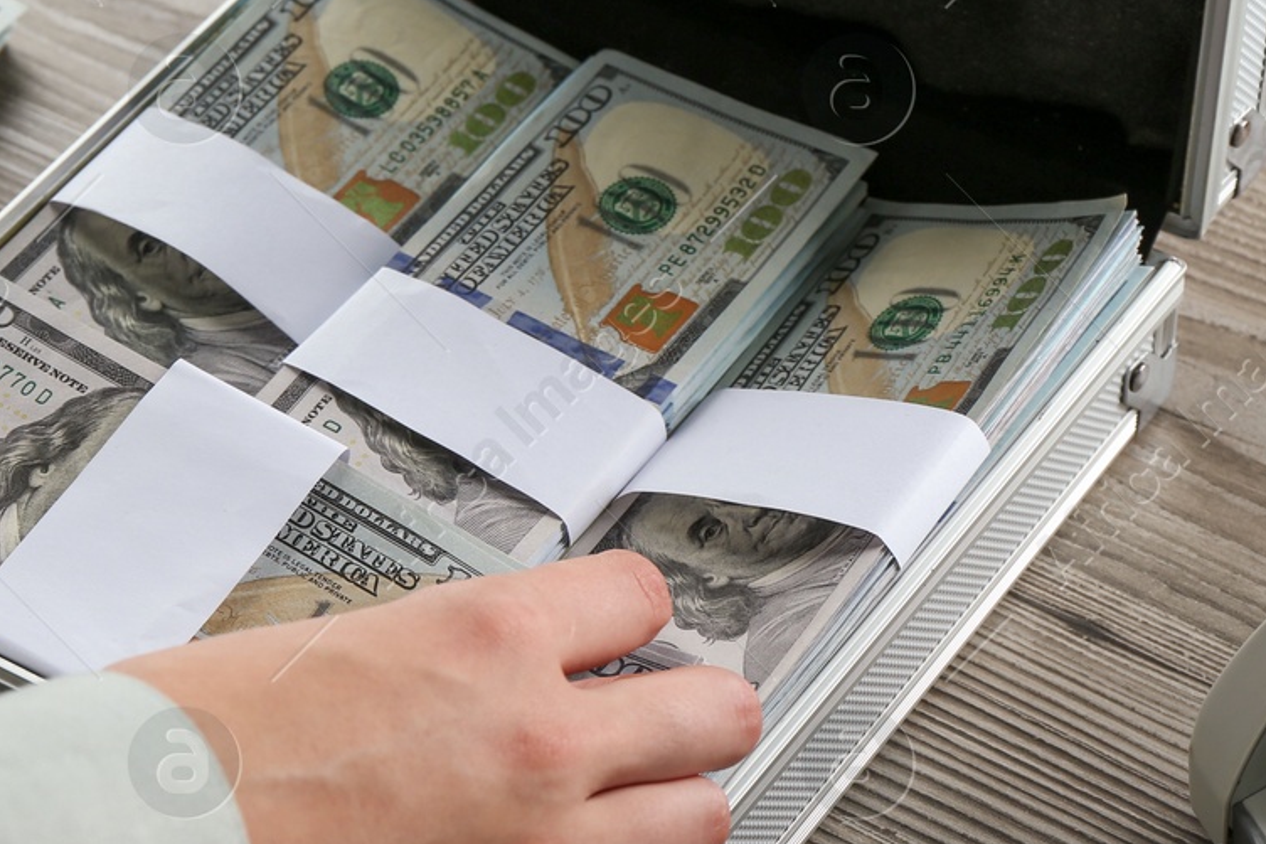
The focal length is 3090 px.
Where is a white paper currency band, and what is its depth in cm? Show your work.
Location: (148, 529)
Endpoints: (0, 652), (287, 416)
Apparent size = sqrt((287 - 0)^2 + (652 - 416)^2) = 372 px
True size: about 6.6 cm
Distance from the camera = focal length * true size / apparent size = 3090 * 6.6 / 372 = 54.8 cm
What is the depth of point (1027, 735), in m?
0.56
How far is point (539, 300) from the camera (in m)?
0.59
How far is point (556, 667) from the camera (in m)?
0.47
